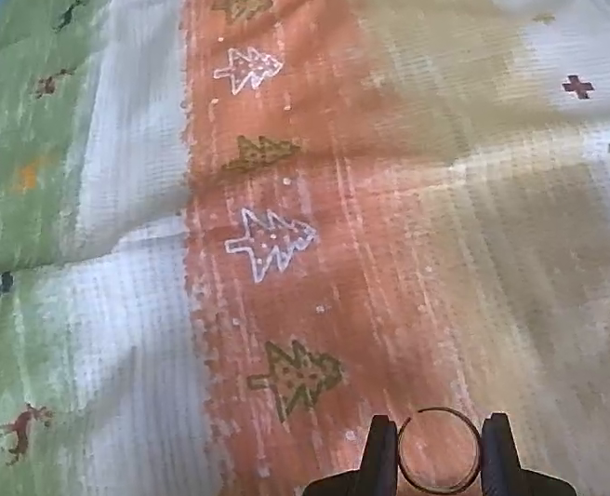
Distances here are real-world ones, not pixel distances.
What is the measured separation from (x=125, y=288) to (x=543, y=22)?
30.1 cm

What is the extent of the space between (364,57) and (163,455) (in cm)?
25.0

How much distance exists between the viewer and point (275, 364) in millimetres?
249

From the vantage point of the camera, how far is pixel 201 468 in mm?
225

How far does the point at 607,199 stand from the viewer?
10.40 inches

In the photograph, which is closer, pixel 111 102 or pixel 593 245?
pixel 593 245

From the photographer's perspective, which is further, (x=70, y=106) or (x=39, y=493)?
(x=70, y=106)

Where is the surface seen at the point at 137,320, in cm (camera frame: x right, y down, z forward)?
(-8.2, 3.3, 26.6)

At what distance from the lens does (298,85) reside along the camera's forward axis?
334 millimetres

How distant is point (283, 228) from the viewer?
27.9 centimetres

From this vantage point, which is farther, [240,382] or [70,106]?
[70,106]

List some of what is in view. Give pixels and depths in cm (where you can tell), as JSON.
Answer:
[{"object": "plain thin metal ring", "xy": [438, 452]}, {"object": "colourful striped cloth", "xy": [334, 148], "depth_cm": 30.4}]

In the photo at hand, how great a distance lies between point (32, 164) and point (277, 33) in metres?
0.176

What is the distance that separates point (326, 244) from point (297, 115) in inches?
3.52

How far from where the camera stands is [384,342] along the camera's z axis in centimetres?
24.9

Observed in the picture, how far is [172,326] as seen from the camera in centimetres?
26.4

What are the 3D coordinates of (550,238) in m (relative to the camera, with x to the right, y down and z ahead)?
(0.119, -0.006, 0.260)

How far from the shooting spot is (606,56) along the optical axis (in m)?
0.314
